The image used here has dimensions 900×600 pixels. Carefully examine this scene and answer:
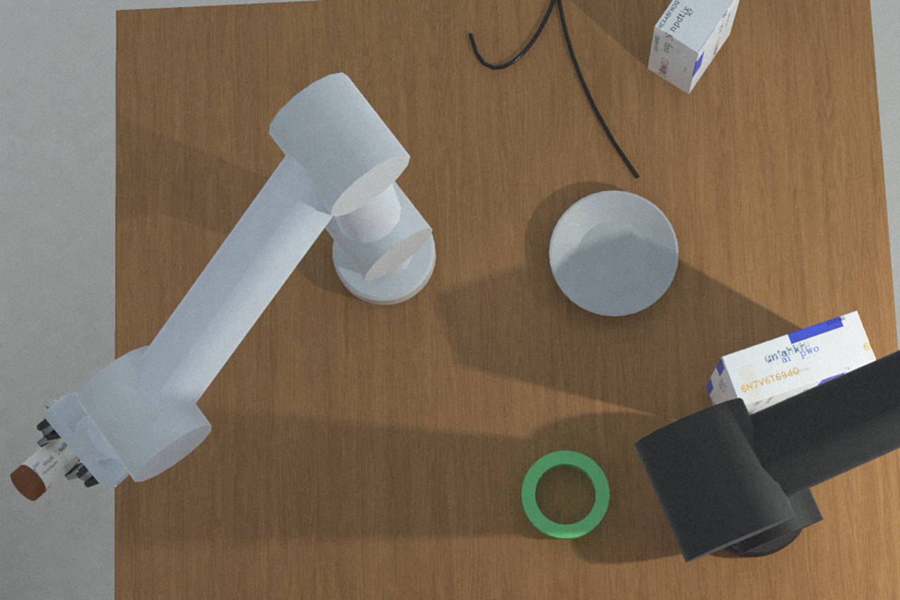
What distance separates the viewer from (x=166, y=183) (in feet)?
8.216

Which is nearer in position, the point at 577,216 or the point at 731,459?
the point at 731,459

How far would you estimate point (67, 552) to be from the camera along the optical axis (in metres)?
3.327

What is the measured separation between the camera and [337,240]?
2.265 m

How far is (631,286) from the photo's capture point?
96.14 inches

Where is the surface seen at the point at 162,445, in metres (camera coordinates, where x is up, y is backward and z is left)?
(-0.152, -1.990, 0.300)

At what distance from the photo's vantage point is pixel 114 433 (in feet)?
6.589

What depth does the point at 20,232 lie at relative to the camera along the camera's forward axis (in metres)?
3.446

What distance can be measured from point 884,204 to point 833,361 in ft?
1.130

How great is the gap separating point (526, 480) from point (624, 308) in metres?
0.253

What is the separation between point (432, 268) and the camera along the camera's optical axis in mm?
2443

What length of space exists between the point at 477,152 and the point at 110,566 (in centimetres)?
122.9

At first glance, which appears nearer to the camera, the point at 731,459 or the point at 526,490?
the point at 731,459

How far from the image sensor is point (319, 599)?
2.387m

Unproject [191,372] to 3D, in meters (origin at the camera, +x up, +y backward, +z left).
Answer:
(-0.076, -1.993, 0.270)

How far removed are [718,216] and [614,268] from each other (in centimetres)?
15.0

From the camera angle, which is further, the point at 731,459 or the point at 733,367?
the point at 733,367
